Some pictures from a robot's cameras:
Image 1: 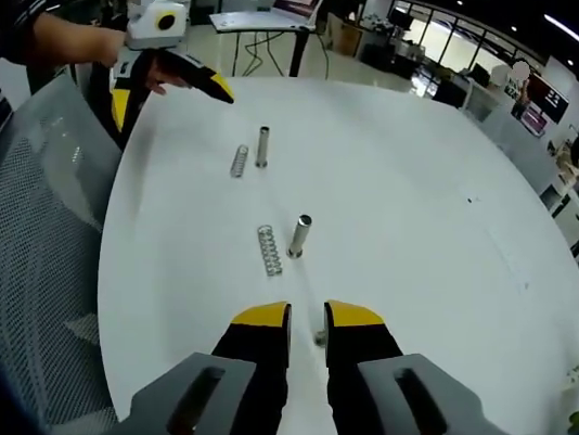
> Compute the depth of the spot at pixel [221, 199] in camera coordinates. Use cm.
26.2 centimeters
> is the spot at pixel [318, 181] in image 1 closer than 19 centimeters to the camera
No
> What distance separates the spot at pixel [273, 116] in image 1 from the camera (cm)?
39.8 centimeters
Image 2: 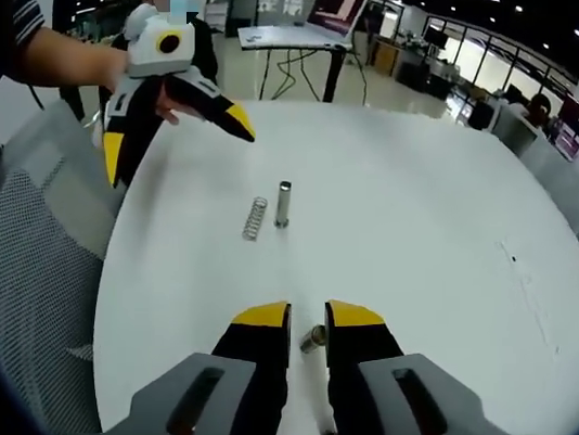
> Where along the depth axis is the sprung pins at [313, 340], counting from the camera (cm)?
14.2 centimeters
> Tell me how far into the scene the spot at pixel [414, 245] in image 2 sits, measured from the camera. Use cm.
26.1 centimeters
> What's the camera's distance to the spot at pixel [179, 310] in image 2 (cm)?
18.6 centimeters
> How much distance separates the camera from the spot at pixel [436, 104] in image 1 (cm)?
73.1 centimeters
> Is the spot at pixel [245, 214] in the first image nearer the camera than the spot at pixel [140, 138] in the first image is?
Yes
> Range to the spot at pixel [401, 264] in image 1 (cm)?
24.3 centimeters
